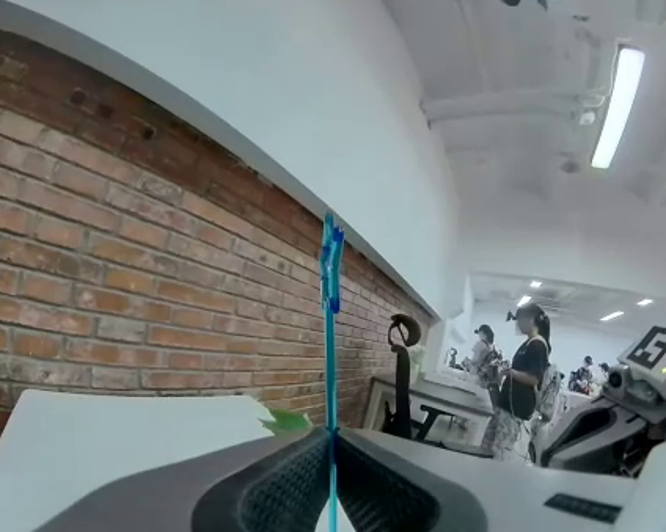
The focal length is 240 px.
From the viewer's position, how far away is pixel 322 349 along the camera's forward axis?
1067mm

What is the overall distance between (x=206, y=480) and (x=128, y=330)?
60.4 centimetres

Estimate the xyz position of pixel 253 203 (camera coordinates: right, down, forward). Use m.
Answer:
(-0.255, -0.209, 0.755)

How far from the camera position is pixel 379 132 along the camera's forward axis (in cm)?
115.5

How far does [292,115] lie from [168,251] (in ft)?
1.76

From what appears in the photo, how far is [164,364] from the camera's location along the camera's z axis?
508 millimetres

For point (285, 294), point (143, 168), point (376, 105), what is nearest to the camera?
point (143, 168)

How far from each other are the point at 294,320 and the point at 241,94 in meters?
0.76

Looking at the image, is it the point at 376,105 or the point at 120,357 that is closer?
the point at 120,357

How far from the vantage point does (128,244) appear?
459 millimetres

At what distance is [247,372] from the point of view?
0.72m

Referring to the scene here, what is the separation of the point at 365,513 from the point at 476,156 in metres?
3.25

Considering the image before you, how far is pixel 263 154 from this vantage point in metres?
0.62

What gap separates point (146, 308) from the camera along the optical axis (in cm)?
48.8

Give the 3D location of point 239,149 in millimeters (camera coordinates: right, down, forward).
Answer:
(-251, -325, 613)

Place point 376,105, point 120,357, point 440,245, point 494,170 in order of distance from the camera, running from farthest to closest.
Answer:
point 494,170 → point 440,245 → point 376,105 → point 120,357

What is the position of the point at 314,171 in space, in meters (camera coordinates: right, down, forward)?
(-0.058, -0.313, 0.777)

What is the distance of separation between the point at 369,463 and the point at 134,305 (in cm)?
62.8

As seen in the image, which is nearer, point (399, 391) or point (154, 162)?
point (154, 162)

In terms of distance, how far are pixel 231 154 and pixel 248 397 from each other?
2.482ft

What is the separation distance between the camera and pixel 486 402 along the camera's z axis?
4.244 ft

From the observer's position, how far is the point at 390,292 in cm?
169.4

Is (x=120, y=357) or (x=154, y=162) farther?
(x=154, y=162)
